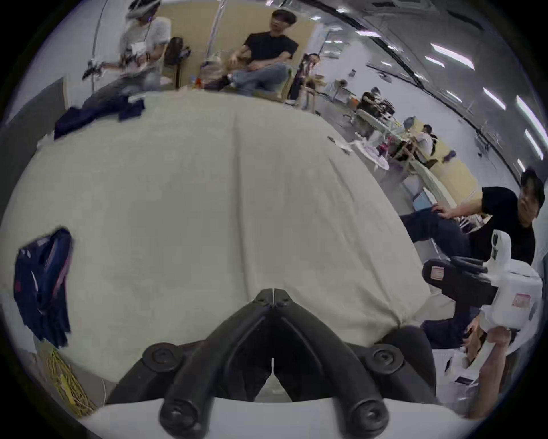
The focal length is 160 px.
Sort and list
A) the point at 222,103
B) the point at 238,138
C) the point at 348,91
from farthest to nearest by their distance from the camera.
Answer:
the point at 348,91, the point at 222,103, the point at 238,138

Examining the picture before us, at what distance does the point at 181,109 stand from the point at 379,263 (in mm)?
853

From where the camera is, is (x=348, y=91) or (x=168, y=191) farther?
(x=348, y=91)

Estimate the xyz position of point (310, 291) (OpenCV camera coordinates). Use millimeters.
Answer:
(61, 120, 251)

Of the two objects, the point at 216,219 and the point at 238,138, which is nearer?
the point at 216,219

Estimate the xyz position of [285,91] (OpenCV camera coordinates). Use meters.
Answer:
(0.108, -1.156, 1.162)

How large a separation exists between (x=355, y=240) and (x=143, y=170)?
0.521m

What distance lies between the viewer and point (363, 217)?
0.417 metres

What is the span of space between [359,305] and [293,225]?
21.1cm

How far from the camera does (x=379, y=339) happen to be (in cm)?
22.6

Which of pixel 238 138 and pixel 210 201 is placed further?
pixel 238 138

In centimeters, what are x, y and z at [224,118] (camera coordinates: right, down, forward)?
(-18.3, -38.0, 51.2)

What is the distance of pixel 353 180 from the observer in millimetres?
525

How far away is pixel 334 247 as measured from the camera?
12.60 inches

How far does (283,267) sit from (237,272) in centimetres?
7.7

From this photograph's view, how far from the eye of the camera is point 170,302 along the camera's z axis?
0.582ft

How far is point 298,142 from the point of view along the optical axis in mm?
554

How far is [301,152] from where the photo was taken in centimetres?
51.1

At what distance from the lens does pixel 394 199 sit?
68.34 inches

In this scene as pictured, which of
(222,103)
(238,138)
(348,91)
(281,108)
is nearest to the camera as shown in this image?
(238,138)

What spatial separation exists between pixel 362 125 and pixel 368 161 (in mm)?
3489

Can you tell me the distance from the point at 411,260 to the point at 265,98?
1.442 metres

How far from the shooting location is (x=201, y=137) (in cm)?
40.4
